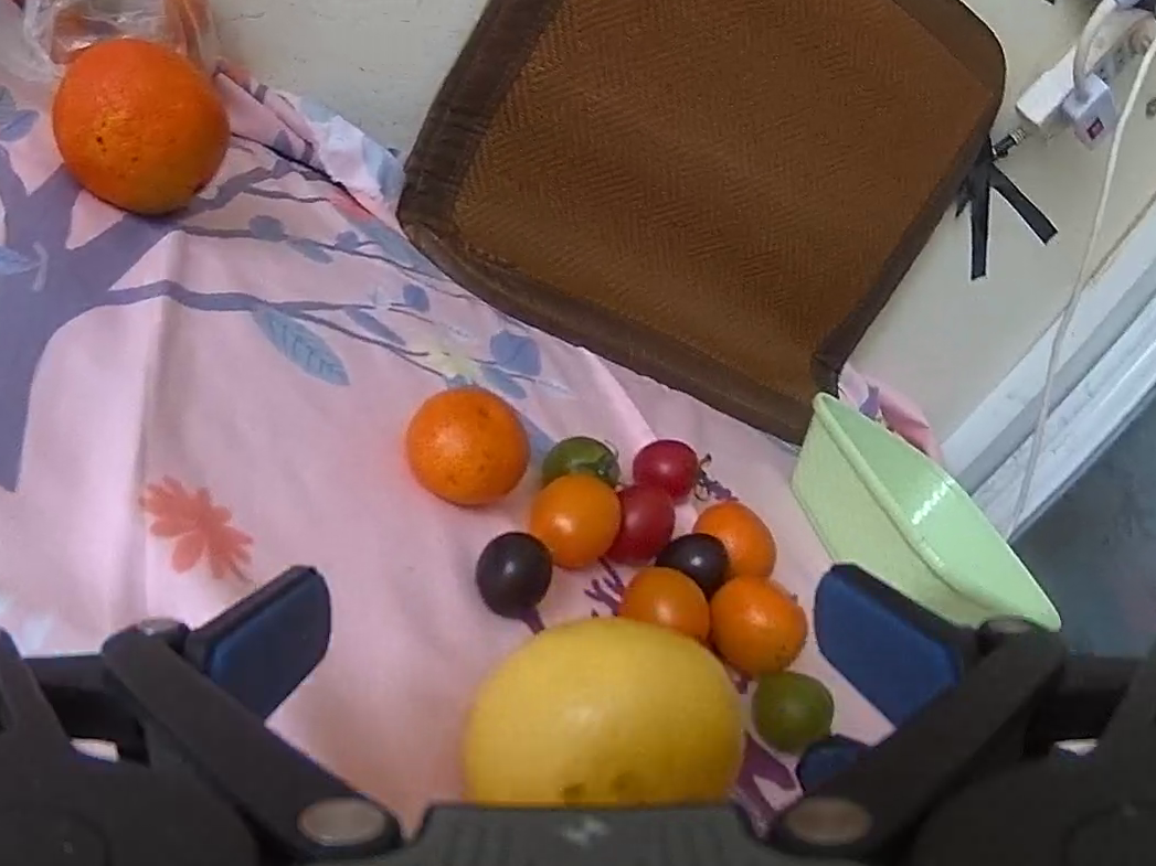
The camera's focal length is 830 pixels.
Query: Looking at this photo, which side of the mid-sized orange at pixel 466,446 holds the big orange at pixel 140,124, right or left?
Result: left
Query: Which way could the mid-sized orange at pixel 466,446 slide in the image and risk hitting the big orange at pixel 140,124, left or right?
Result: left
